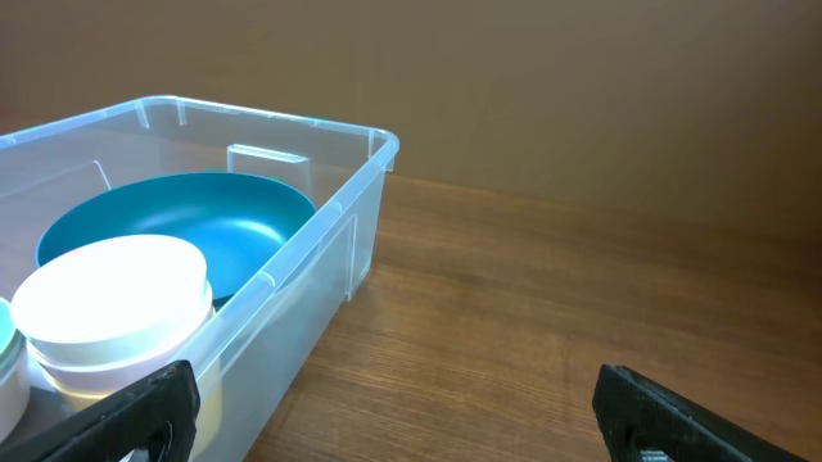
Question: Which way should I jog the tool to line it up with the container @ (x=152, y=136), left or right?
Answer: left

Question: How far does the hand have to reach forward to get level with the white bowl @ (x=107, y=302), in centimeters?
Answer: 7.8 cm

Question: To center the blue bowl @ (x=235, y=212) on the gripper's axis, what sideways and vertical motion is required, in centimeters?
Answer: 17.5 cm to the left and 8.7 cm down

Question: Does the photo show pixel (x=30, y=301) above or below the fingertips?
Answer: above

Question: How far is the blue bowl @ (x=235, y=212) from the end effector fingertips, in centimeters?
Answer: 37.1 cm

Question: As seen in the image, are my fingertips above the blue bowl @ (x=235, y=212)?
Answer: nope

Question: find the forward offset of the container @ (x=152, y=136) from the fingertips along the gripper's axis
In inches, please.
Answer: 14.1 in

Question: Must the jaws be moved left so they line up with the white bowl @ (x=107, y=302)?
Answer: yep

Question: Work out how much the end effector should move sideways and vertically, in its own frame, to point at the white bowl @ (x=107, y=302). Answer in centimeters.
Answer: 13.1 cm to the left and 3.2 cm down

